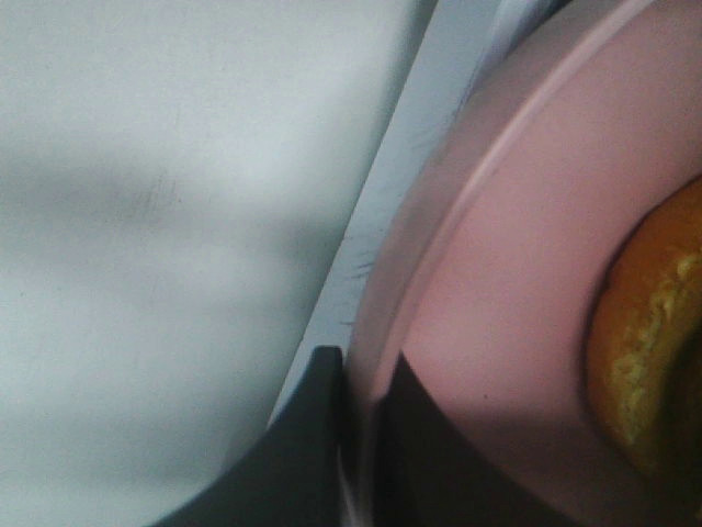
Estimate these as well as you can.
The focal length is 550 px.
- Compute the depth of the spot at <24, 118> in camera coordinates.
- 142mm.
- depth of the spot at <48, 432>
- 169mm.
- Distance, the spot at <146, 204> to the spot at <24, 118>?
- 37mm.
